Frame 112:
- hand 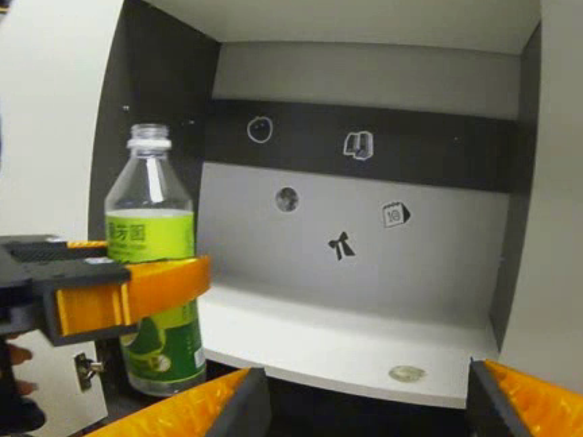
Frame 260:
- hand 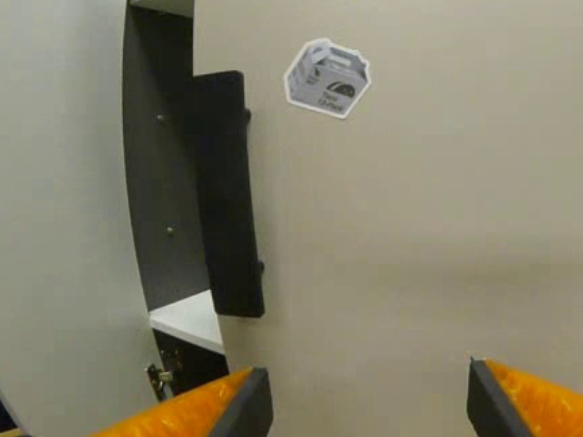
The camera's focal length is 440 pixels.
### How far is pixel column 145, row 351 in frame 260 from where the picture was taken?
Approx. 0.493 m.

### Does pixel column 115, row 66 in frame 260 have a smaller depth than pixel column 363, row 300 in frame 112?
Yes.

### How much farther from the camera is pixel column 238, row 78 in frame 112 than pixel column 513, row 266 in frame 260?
0.411 m.

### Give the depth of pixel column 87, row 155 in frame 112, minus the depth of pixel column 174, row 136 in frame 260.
-0.078 m.

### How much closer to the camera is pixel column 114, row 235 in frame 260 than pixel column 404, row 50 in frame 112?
0.082 m.

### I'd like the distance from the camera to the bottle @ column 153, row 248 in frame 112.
Approx. 0.228 m.

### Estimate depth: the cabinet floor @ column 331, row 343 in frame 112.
Approx. 0.453 m.

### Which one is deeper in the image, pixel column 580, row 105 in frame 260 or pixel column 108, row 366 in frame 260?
Pixel column 108, row 366 in frame 260.

